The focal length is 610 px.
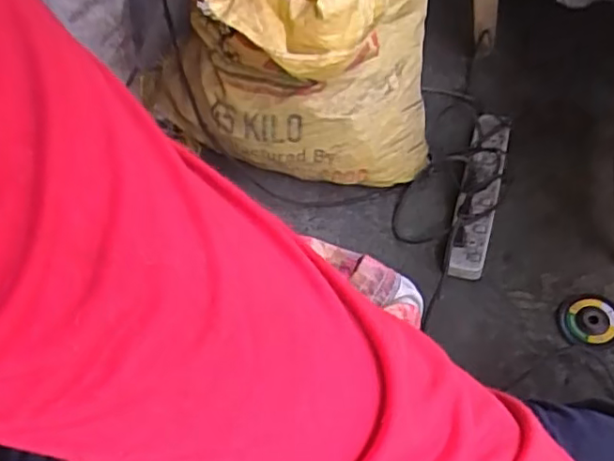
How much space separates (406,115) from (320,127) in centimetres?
15.5

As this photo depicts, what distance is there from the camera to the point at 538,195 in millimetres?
1031

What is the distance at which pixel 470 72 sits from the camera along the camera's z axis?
120.7 cm

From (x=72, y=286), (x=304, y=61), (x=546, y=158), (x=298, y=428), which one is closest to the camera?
(x=72, y=286)

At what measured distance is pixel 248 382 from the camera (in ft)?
0.504

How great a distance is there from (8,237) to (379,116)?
0.910 meters

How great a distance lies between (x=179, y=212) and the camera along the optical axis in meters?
0.153

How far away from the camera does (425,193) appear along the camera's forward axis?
42.13 inches

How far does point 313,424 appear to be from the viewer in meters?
0.161

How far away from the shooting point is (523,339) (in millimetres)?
860

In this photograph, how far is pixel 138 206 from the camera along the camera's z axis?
0.145 meters

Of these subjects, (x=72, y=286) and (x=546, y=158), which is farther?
(x=546, y=158)

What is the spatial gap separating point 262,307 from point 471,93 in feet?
3.715

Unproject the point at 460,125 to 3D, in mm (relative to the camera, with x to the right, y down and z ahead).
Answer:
(284, -187, 1136)

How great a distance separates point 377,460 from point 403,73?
36.38 inches

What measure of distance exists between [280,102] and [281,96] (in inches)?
1.09

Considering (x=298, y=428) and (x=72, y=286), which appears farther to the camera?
(x=298, y=428)

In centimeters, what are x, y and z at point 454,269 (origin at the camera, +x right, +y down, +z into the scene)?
(23.4, 6.4, 94.4)

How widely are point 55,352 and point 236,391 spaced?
4.3 cm

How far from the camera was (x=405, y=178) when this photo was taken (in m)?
1.058

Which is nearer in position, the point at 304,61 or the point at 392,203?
the point at 304,61

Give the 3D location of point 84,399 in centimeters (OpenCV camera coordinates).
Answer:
(-5.1, 4.0, 14.2)

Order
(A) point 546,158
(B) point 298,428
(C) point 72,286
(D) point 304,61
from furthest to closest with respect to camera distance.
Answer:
(A) point 546,158, (D) point 304,61, (B) point 298,428, (C) point 72,286
